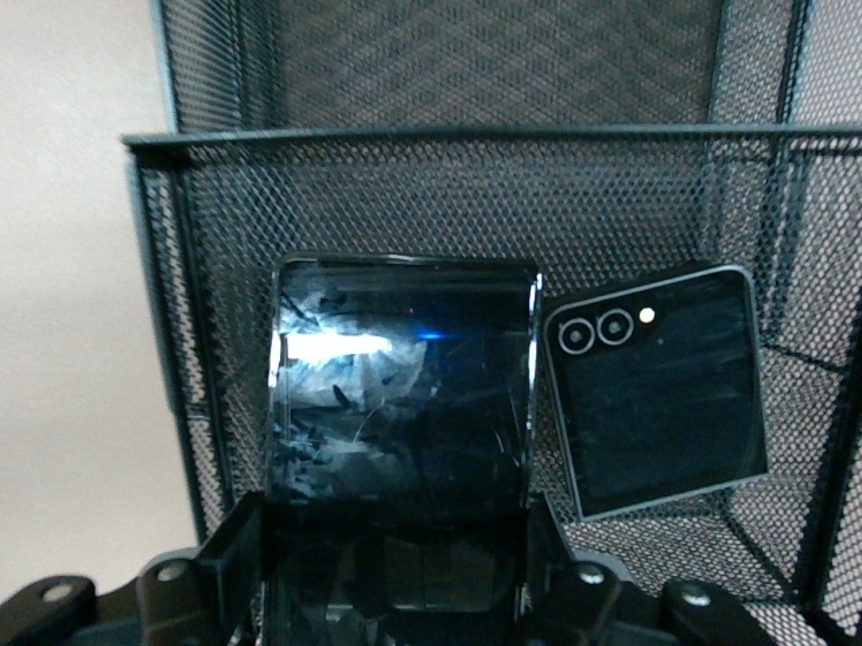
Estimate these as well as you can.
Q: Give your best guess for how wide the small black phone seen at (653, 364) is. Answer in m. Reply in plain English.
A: It's about 0.070 m across.
